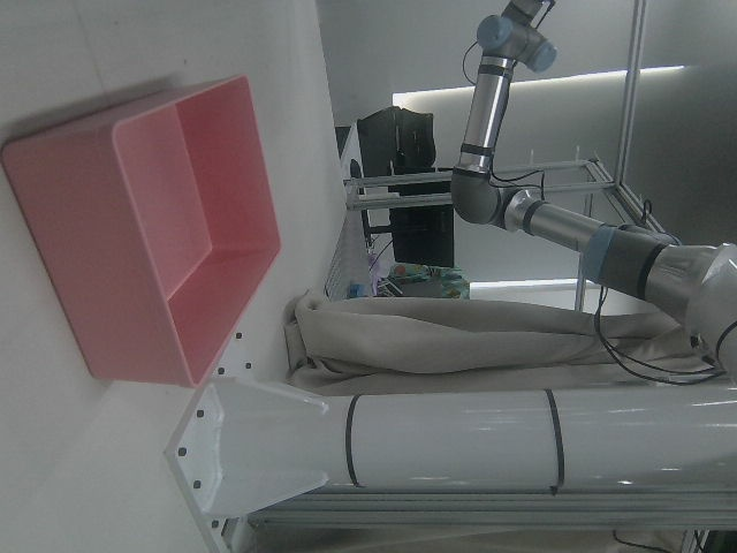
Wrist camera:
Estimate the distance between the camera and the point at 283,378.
Around 106.6cm

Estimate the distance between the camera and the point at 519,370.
Around 107.9cm

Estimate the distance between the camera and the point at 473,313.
Around 113.3cm

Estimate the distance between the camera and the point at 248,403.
Around 72.3cm

